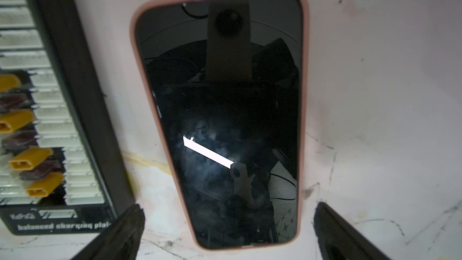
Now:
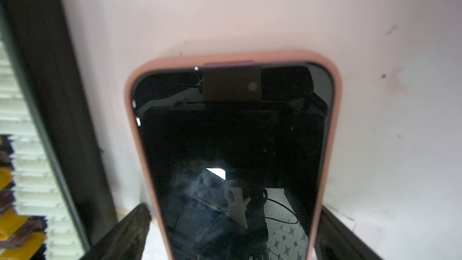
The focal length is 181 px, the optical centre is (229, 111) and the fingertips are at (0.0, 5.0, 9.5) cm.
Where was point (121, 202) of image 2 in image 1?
[125, 145]
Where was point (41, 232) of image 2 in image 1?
[60, 171]
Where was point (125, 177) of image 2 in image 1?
[126, 120]
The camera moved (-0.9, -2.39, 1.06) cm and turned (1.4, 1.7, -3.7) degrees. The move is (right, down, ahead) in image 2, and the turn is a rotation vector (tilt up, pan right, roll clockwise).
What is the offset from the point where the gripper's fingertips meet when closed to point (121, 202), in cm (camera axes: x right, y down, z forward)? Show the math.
Same point in image 1: (125, 145)
Lens distortion: small
Corrected for the turn = (125, 145) rotated by (-1.4, -1.7, 3.7) degrees = (115, 143)
Disparity in y = 143 − 202 = -59 px
Pixels from centre = 143 − 111 = 32 px
Depth = (focal length × move down − pixels from centre × move ahead) / disparity = (181 × (-2.39) − 32 × 1.06) / (-59) = (-432.59 − 33.92) / (-59) = -466.51 / (-59) = 7.9 cm
Right of the camera ≈ -4.7 cm
Down from the camera ≈ 3.8 cm
From the fingertips = (right, down, depth) − fingertips = (-4.7, 3.8, 7.9) − (0.0, 5.0, 9.5) = (-4.7, -1.2, -1.6) cm
Between the fingers? no
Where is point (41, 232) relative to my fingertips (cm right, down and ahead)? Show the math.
Same point in image 1: (60, 171)
Lens distortion: small
Corrected for the turn = (60, 171) rotated by (-1.4, -1.7, 3.7) degrees = (44, 166)
Disparity in y = 166 − 232 = -66 px
Pixels from centre = 166 − 111 = 55 px
Depth = (focal length × move down − pixels from centre × move ahead) / disparity = (181 × (-2.39) − 55 × 1.06) / (-66) = (-432.59 − 58.3) / (-66) = -490.89 / (-66) = 7.4 cm
Right of the camera ≈ -7.7 cm
Down from the camera ≈ 4.7 cm
From the fingertips = (right, down, depth) − fingertips = (-7.7, 4.7, 7.4) − (0.0, 5.0, 9.5) = (-7.7, -0.3, -2.1) cm
Between the fingers? no
